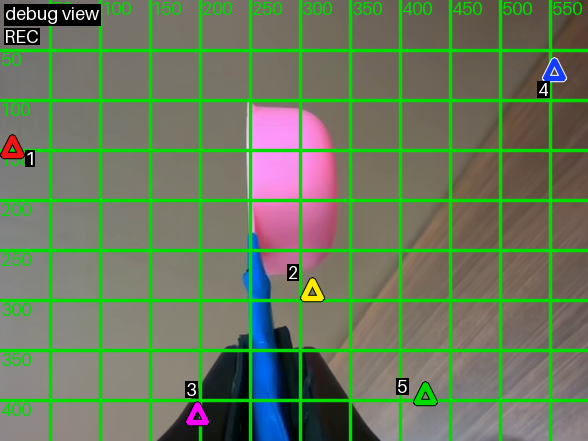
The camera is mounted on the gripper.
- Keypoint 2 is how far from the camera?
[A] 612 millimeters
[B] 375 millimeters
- A
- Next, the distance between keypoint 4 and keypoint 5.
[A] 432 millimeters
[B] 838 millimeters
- A
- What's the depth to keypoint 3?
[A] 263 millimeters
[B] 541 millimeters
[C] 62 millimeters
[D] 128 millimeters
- C
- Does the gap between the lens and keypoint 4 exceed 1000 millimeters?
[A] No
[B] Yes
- A
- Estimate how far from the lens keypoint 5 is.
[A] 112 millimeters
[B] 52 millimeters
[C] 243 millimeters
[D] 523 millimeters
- D
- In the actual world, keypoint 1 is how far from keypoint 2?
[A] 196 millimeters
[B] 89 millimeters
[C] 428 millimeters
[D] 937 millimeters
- C
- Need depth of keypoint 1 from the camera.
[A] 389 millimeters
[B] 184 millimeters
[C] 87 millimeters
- A
